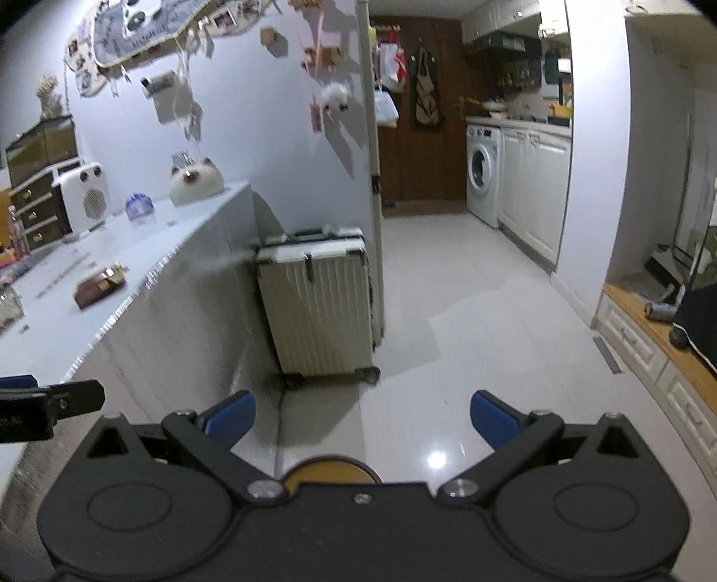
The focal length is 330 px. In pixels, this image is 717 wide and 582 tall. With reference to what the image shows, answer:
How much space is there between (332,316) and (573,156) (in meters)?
1.459

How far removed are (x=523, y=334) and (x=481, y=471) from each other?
1.544 m

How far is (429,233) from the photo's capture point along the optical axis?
8.433 ft

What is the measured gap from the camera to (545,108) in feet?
6.748

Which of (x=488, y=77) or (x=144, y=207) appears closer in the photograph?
(x=144, y=207)

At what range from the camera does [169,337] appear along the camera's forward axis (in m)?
0.480

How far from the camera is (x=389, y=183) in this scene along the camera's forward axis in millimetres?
3105

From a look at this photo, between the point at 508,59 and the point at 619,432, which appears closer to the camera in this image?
the point at 619,432

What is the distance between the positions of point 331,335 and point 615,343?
50.36 inches

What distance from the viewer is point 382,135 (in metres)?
2.830

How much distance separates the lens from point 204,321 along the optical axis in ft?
2.064

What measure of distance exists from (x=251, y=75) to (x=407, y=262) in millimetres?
1514

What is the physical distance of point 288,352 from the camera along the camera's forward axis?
1.162 meters

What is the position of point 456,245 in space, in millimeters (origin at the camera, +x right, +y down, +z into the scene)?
(661, -484, 2343)

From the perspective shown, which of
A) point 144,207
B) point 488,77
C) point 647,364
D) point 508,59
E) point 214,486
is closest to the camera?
point 214,486

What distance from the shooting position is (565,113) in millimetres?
1339

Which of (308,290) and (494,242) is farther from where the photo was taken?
(494,242)

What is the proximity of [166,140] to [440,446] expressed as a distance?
1.420 meters

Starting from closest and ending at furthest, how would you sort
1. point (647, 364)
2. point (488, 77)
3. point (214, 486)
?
point (214, 486), point (647, 364), point (488, 77)

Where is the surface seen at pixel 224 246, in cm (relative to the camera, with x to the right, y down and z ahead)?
(-35.2, -16.3, 76.7)

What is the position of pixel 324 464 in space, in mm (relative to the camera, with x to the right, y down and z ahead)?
(-96, 354, 711)

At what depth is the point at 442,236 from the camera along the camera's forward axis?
2499 mm

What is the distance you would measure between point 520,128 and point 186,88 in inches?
77.04
